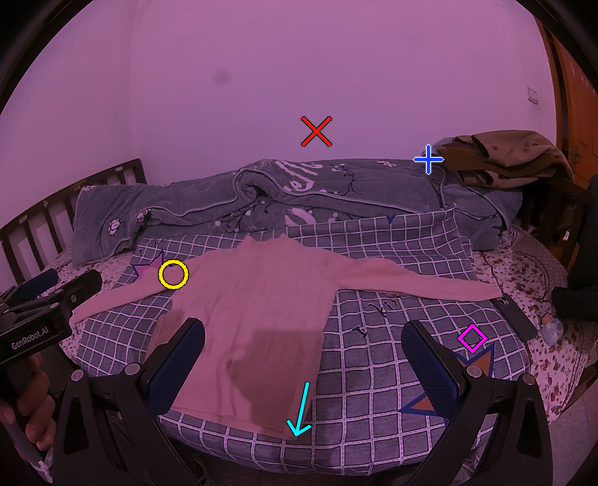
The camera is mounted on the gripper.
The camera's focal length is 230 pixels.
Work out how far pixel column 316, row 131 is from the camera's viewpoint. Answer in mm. 896 millimeters
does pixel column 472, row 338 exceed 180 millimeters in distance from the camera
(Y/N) Y
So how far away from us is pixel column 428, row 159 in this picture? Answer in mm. 613 millimeters
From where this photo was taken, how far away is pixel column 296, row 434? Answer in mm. 236 millimeters
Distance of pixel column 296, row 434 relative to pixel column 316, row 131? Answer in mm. 1019 millimeters
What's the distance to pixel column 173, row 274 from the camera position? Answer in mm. 538 millimeters
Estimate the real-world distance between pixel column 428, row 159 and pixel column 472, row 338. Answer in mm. 561 millimeters
